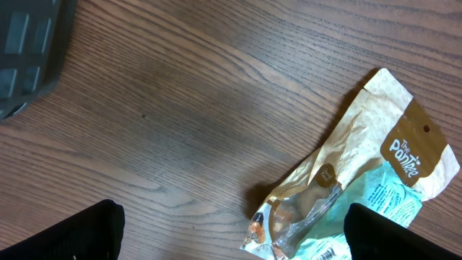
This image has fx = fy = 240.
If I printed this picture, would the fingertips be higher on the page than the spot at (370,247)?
Yes.
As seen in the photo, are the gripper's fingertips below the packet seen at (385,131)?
Yes.
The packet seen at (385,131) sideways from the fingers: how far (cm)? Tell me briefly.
Just about 14.6 cm to the right.
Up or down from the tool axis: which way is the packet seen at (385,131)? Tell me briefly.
It's down.
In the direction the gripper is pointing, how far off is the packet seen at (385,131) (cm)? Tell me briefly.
Approx. 12.6 cm.
